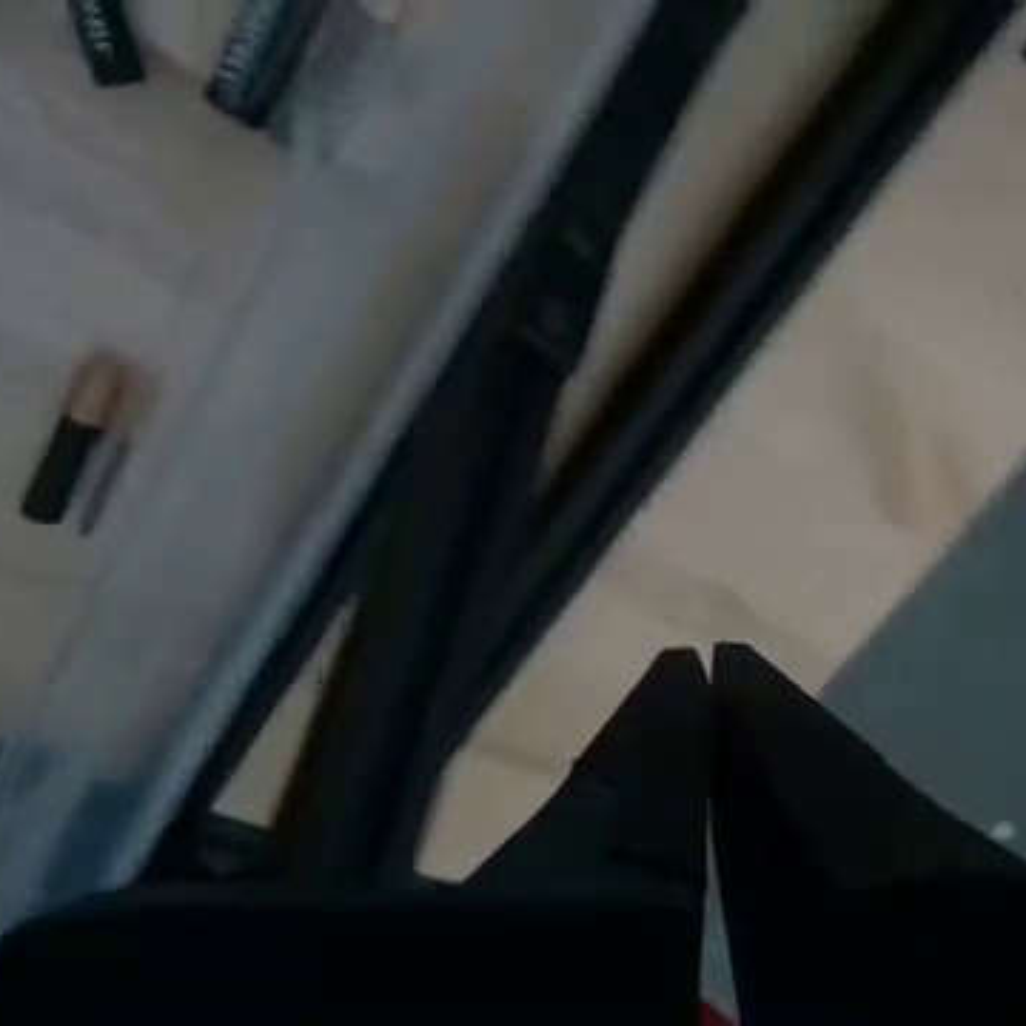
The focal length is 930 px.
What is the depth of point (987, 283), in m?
0.250
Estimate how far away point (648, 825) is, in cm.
6.2
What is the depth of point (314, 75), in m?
0.198
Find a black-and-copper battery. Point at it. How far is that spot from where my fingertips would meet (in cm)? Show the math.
Where the fingertips would meet: pixel (693, 674), depth ≈ 10.9 cm
Black-and-copper battery: pixel (98, 389), depth ≈ 21.4 cm
Ahead = object depth − fingertip depth = 21.4 − 10.9 = 10.5 cm
Right of the fingertips ≈ -12.8 cm
Down from the fingertips ≈ -4.8 cm
Straight-line distance = √(ahead² + right² + down²) = √(10.5² + (-12.8)² + (-4.8)²) = 17.2 cm
